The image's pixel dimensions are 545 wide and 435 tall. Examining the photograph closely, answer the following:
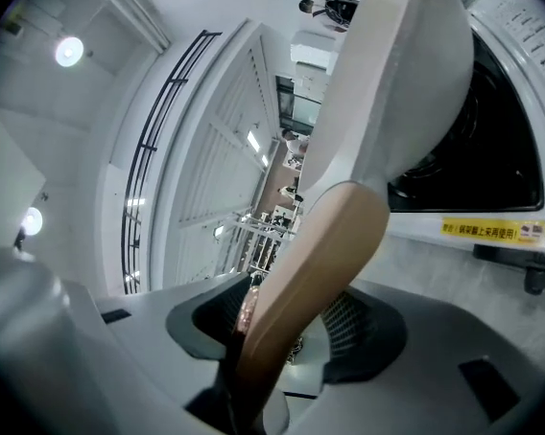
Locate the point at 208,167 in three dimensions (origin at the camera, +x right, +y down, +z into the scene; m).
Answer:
(-1.261, -0.966, 2.640)

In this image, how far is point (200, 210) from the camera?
2.95 meters

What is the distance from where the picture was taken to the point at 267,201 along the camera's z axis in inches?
184.73

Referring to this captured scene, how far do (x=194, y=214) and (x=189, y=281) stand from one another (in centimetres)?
190.9

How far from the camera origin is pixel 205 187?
283.8 cm

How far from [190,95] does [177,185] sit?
3.982ft

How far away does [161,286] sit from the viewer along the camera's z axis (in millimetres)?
1994

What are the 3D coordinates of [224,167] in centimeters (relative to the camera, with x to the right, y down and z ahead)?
(-115.1, -116.6, 322.3)

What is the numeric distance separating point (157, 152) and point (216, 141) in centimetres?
120.1

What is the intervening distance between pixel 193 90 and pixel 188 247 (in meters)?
2.87

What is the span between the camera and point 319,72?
1.69 meters

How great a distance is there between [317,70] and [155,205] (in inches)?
129.97

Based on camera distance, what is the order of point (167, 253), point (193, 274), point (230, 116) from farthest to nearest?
point (193, 274), point (230, 116), point (167, 253)

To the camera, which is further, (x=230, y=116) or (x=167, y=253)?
(x=230, y=116)

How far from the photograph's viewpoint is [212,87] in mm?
1442

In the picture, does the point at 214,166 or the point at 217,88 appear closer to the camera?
the point at 217,88

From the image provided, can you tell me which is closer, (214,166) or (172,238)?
(172,238)

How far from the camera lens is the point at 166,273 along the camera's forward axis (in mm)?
2042

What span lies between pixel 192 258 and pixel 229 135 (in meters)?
2.89

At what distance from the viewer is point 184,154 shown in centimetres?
162.1

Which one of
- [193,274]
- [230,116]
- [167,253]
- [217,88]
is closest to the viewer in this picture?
[217,88]

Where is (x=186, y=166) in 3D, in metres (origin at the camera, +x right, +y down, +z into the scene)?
(-1.151, -0.660, 1.725)

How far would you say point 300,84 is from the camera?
7.053ft
